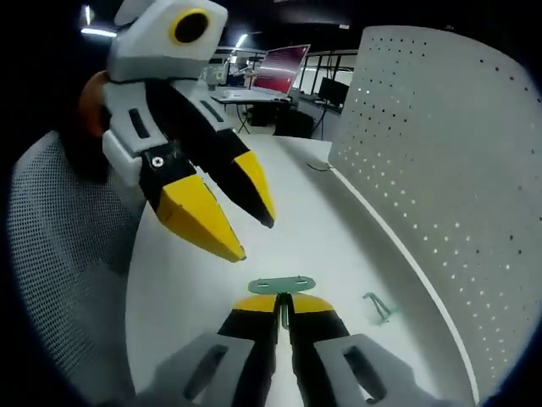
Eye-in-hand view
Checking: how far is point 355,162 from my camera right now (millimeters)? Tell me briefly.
Somewhere near 336 millimeters.
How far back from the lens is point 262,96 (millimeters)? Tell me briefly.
Depth: 584 millimeters.
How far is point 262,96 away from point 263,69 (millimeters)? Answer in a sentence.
That's roughly 263 millimeters.
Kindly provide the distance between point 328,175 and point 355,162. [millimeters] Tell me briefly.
About 73 millimeters.
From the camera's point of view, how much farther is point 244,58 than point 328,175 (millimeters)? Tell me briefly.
3489 millimeters farther.
